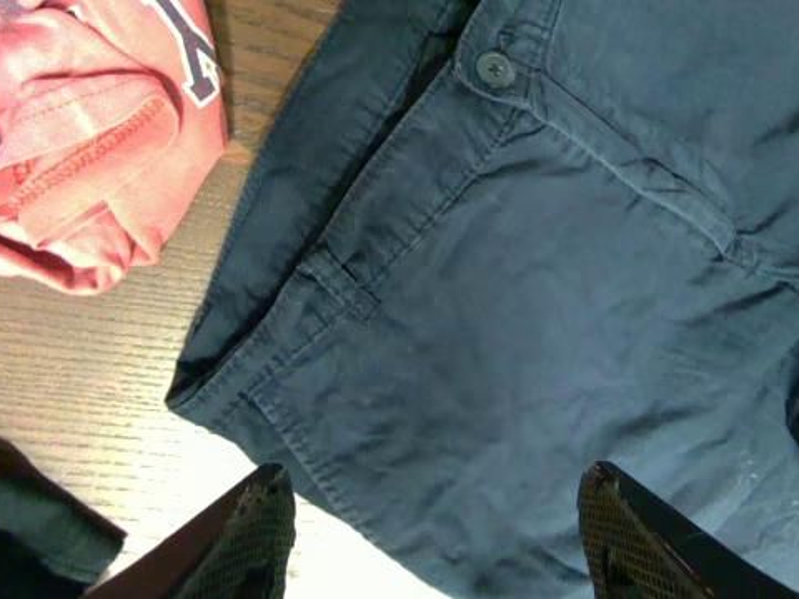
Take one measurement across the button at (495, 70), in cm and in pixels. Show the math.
Physical span ≈ 1.9 cm
Edges: (481, 56), (510, 85)
Span in pixels = √((510 − 481)² + (85 − 56)²) = 41 px
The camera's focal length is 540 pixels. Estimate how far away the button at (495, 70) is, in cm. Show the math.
Distance from the camera = focal length × physical span ÷ span in pixels = 540 × 1.9 ÷ 41 = 25.0 cm
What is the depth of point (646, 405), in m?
0.297
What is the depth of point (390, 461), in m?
0.265
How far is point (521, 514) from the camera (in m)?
0.289
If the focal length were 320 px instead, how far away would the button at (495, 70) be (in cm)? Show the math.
Distance from the camera = focal length × physical span ÷ span in pixels = 320 × 1.9 ÷ 41 = 14.8 cm
